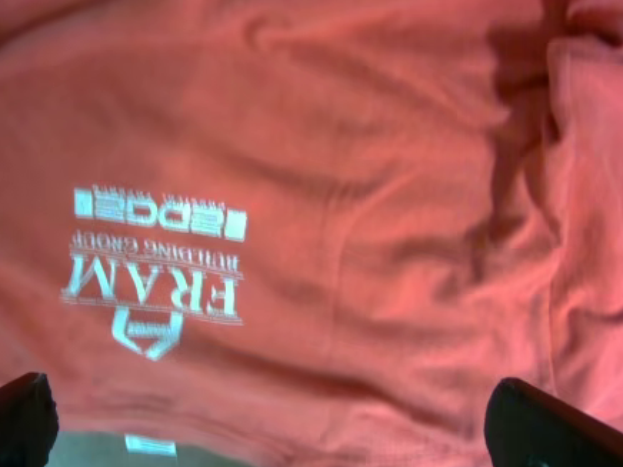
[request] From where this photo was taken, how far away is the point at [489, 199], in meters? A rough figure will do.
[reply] From where the picture was taken, the point at [489, 199] is about 0.25m away.
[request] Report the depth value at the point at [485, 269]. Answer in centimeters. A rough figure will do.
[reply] In this image, the depth of the point at [485, 269] is roughly 25cm.
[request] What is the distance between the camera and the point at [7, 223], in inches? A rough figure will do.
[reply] Looking through the camera, the point at [7, 223] is about 10in away.
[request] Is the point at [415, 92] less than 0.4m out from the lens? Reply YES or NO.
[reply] YES
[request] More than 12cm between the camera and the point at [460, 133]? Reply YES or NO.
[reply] YES
